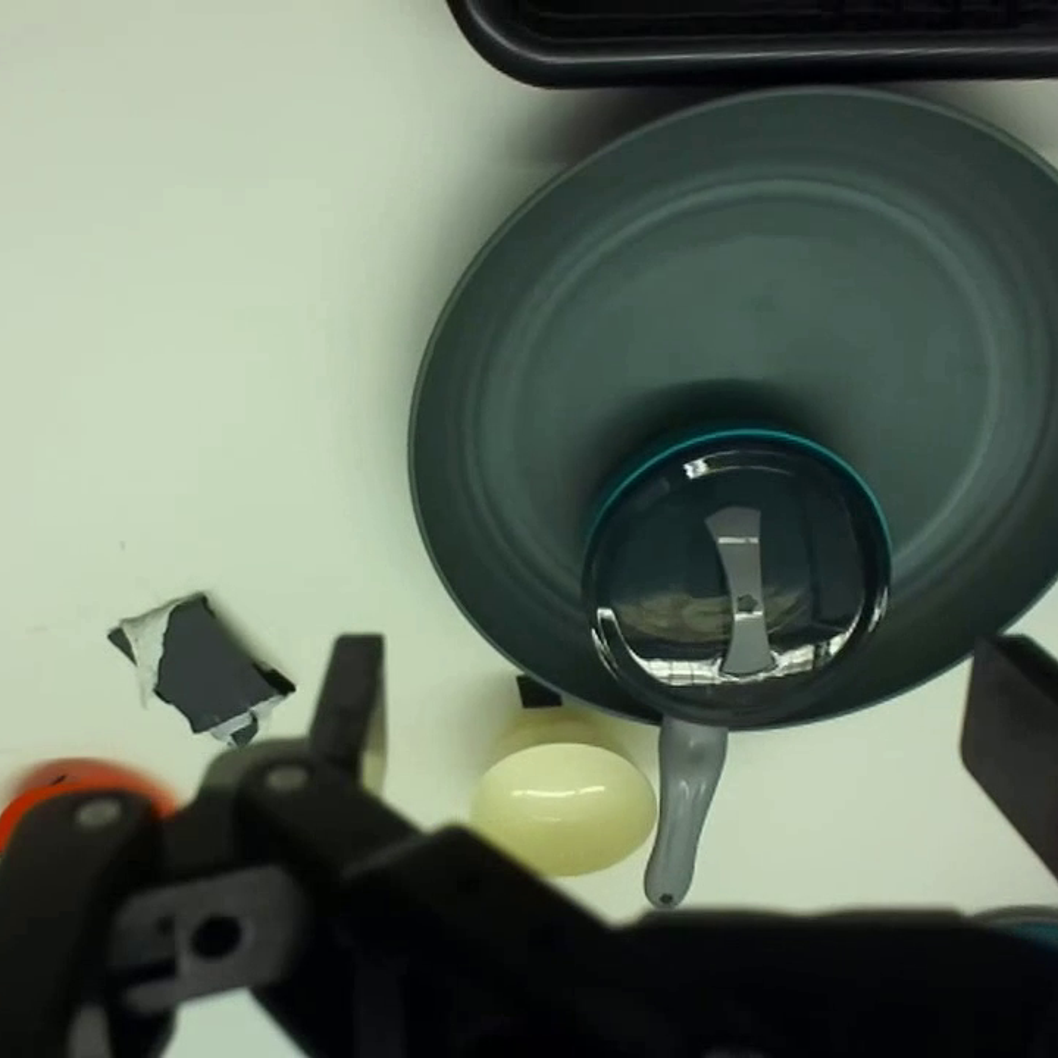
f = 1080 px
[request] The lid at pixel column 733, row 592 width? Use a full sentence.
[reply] A gripper closing on the lid at pixel column 733, row 592 needs an opening of about 11.5 cm.
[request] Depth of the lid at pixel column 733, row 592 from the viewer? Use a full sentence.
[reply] The z-distance from the camera to the lid at pixel column 733, row 592 is 39.0 cm.
